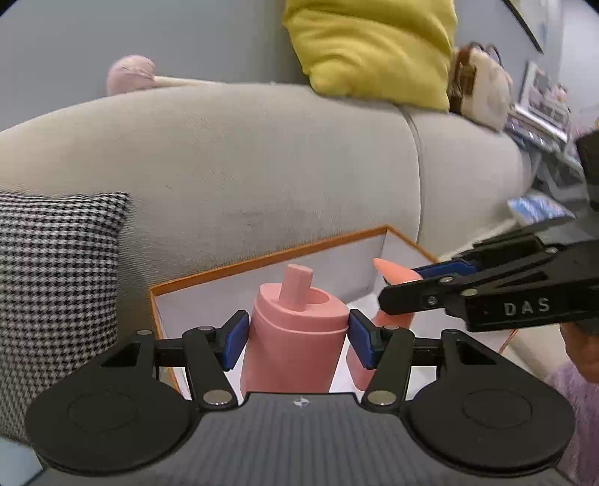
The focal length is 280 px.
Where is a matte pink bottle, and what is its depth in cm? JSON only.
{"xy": [298, 328], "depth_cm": 12.3}
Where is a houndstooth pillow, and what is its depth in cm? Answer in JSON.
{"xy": [67, 309], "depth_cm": 15.8}
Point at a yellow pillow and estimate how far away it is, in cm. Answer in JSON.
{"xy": [371, 49], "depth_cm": 34.2}
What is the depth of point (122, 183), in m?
0.23
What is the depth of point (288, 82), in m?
0.42
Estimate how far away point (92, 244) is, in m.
0.18
